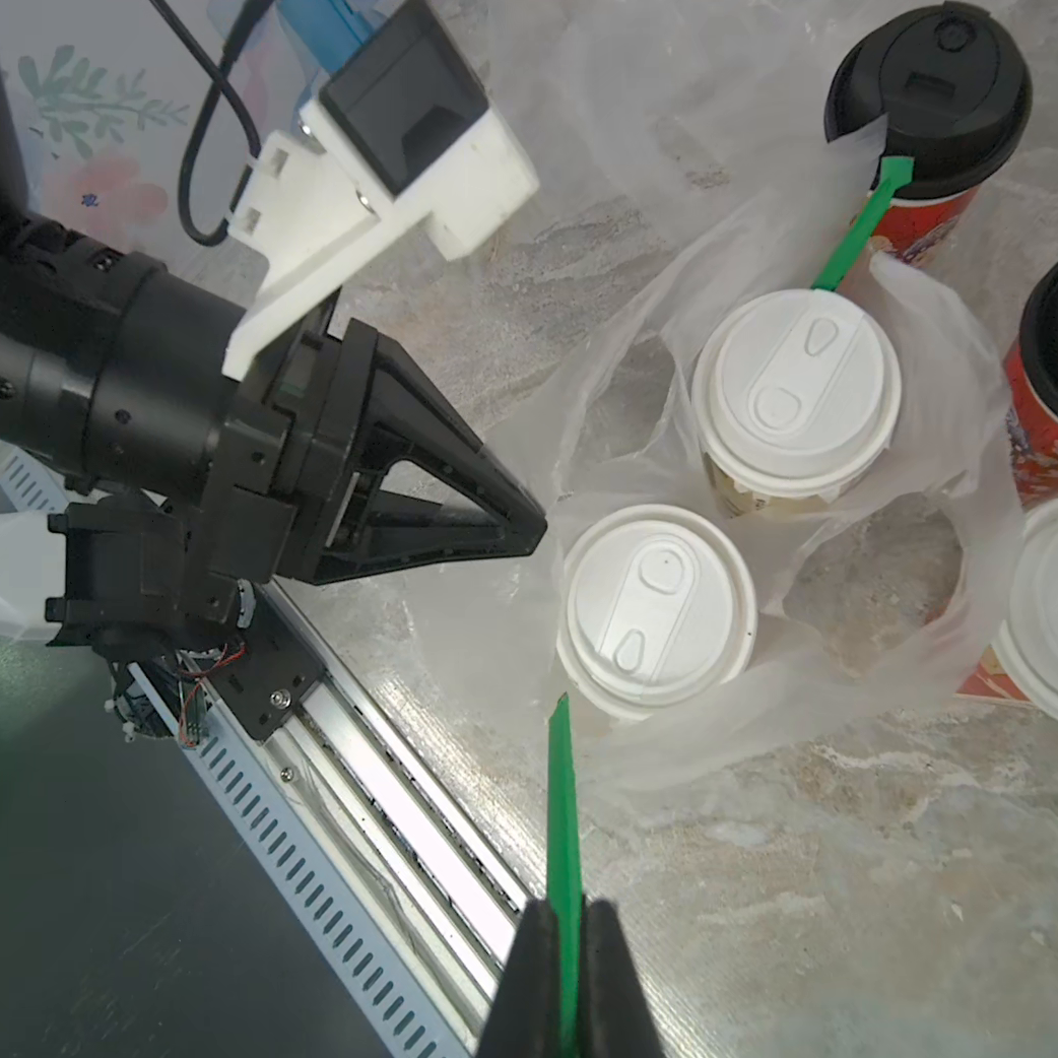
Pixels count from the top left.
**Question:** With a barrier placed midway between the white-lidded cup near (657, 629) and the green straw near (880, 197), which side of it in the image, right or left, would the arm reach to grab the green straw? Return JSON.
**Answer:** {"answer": "right"}

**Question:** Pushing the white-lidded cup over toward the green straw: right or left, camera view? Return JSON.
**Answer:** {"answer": "right"}

